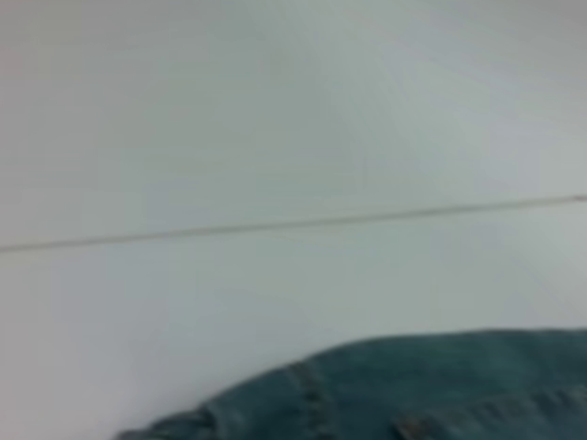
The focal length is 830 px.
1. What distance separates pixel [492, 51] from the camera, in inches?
Somewhere near 33.4 in.
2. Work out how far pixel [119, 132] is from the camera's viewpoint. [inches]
Maybe 21.3 in.
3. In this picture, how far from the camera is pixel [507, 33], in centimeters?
Around 90.5 cm.
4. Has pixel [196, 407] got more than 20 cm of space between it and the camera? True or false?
true
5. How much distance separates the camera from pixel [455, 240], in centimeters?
53.9 cm or so.
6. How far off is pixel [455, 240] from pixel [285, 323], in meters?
They're about 0.157 m apart.
